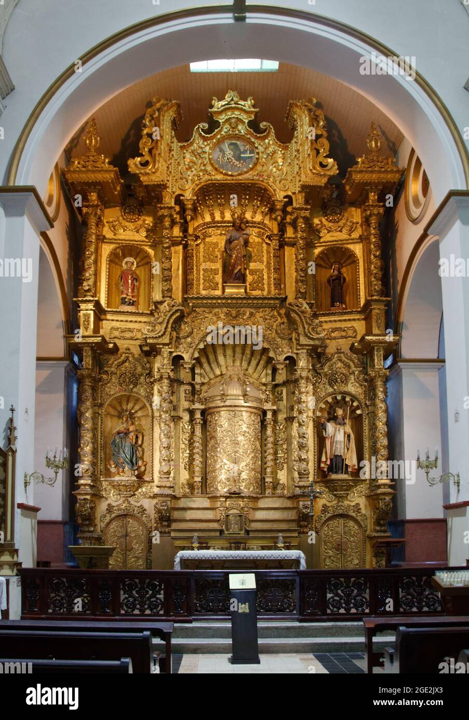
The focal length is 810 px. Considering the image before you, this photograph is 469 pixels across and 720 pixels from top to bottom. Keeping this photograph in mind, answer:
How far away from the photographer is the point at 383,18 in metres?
13.1

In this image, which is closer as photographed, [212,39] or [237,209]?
[212,39]

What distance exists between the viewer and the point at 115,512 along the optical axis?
17219mm

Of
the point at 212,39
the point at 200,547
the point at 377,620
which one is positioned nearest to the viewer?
the point at 377,620

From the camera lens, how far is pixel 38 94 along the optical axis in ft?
41.4

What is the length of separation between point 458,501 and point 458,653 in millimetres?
5506

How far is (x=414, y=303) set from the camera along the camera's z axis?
56.8 ft

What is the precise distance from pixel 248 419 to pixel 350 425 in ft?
7.49

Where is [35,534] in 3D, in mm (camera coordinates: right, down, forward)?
(-2974, 2617, 12133)

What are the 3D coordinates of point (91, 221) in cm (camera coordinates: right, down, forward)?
(-318, -306, 1797)

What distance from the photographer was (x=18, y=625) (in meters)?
6.63

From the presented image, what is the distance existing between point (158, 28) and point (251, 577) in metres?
8.68

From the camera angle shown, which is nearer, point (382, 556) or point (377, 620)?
point (377, 620)

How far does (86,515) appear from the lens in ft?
53.8

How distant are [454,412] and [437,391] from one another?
215 inches

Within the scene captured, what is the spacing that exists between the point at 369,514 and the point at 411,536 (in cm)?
99

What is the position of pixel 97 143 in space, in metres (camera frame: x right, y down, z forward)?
(-3.01, -4.75, 17.80)

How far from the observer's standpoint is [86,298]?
679 inches

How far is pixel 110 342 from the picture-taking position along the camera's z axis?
1756cm

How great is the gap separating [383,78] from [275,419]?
778cm

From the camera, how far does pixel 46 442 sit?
17.0 m

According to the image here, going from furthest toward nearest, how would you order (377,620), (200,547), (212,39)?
(200,547) > (212,39) > (377,620)
